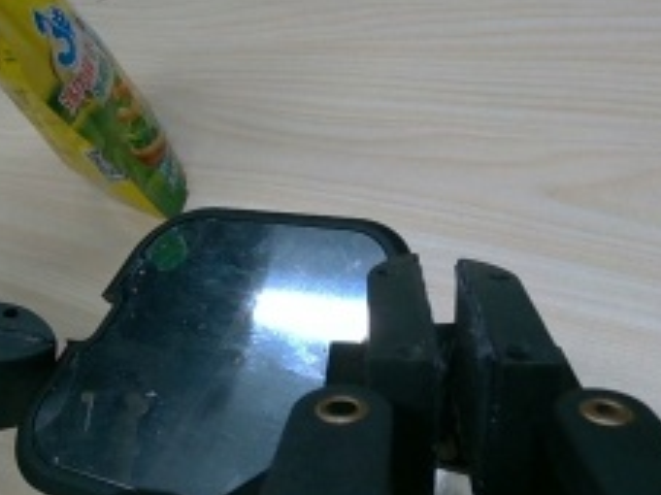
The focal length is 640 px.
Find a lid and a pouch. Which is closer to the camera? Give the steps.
Lid: pixel (208, 345), depth ≈ 11.3 cm
Pouch: pixel (62, 71), depth ≈ 24.1 cm
Depths: 11.3 < 24.1
Answer: lid
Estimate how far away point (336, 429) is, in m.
0.07
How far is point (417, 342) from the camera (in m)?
0.08
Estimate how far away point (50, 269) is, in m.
0.30
